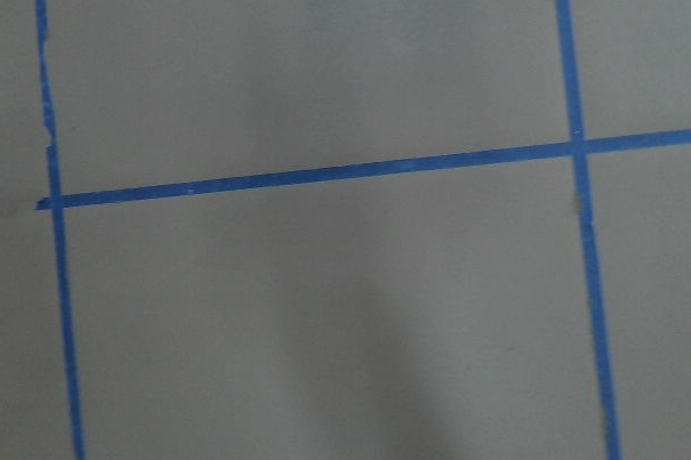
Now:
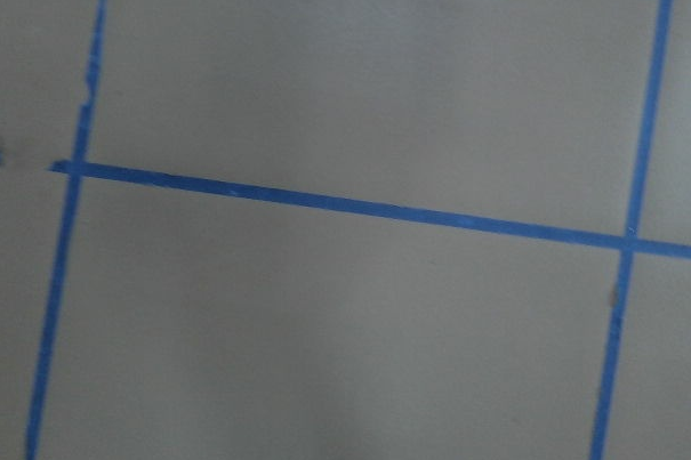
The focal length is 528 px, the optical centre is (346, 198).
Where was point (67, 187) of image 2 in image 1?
[53, 220]
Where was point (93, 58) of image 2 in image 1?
[46, 105]
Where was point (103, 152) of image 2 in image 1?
[73, 183]
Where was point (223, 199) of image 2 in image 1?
[182, 199]
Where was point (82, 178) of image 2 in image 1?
[63, 210]
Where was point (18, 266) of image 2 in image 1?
[30, 298]
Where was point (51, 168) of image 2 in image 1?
[36, 207]
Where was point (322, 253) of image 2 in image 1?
[282, 227]
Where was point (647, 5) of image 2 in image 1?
out of view
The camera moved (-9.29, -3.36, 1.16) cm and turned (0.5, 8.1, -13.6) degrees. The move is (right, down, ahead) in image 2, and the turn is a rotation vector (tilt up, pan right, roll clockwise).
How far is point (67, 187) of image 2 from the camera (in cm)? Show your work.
In image 1: (53, 220)
Lens distortion: small
With the camera's turn undone = (53, 220) rotated by (-0.5, -8.1, 13.6) degrees = (-50, 141)
Shift in x = -50 − 67 = -117 px
Pixels from centre = -50 − 346 = -396 px
Depth = (focal length × move right − pixels from centre × move ahead) / shift = (528 × (-9.29) − (-396) × 1.16) / (-117) = (-4905.12 − (-459.36)) / (-117) = -4445.76 / (-117) = 38.0 cm
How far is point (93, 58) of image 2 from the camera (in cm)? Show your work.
In image 1: (46, 105)
Lens distortion: small
With the camera's turn undone = (46, 105) rotated by (-0.5, -8.1, 13.6) degrees = (-27, 18)
Shift in x = -27 − 93 = -120 px
Pixels from centre = -27 − 346 = -373 px
Depth = (focal length × move right − pixels from centre × move ahead) / shift = (528 × (-9.29) − (-373) × 1.16) / (-120) = (-4905.12 − (-432.68)) / (-120) = -4472.44 / (-120) = 37.3 cm
